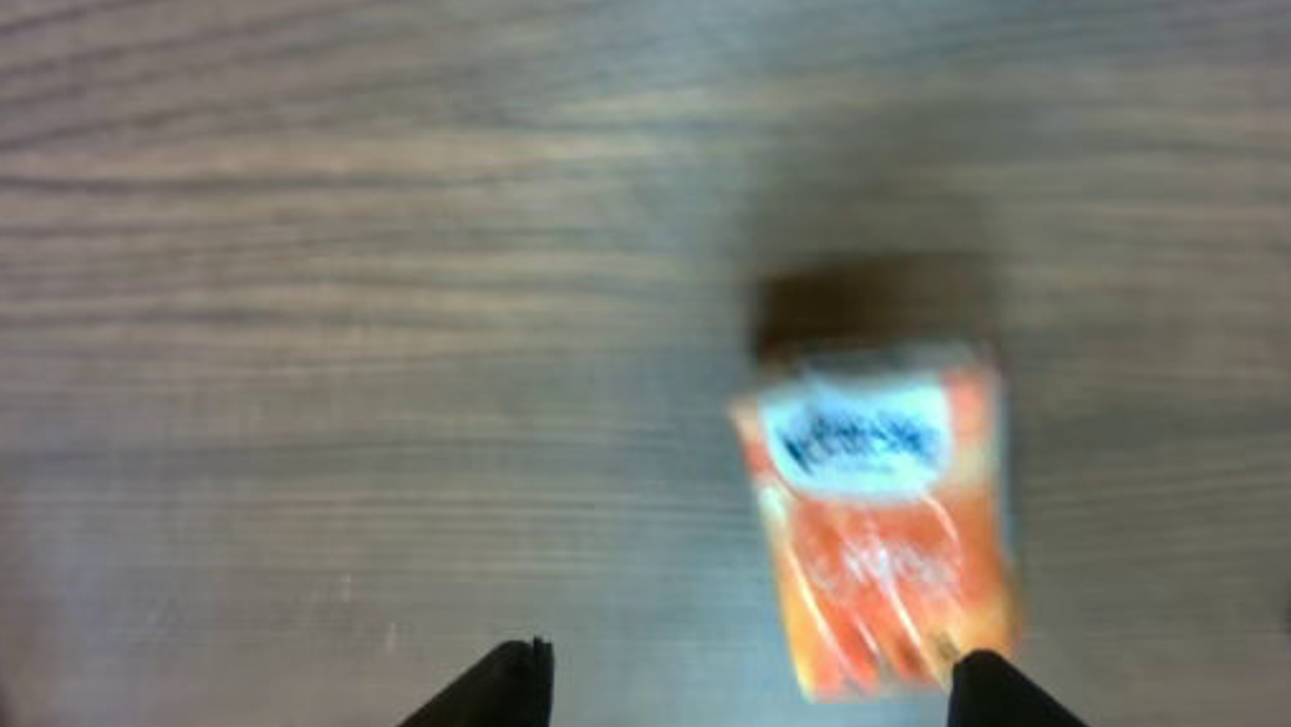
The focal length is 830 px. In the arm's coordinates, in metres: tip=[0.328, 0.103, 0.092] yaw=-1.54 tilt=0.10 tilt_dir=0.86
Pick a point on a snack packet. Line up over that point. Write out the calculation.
Snack packet: at (867, 428)
Where the gripper would land: (777, 441)
Offset right in the image ≈ 0.017 m
Offset up in the image ≈ 0.003 m
Image right, in the arm's axes = (cos(yaw), sin(yaw)) = (cos(-1.54), sin(-1.54)) = (0.031, -1.000)
Image up, in the arm's axes = (-sin(yaw), cos(yaw)) = (1.000, 0.031)
Move = offset right * image right + offset up * image up = 0.017 * (0.031, -1.000) + 0.003 * (1.000, 0.031) = (0.004, -0.017) m
New position = tip + move = (0.328, 0.103) + (0.004, -0.017) = (0.332, 0.086) m
Distance to move = sqrt(0.004^2 + (-0.017)^2) = 0.017 m
Lined up before the move (within 0.02 m)? 0.017 < 0.02, so yes
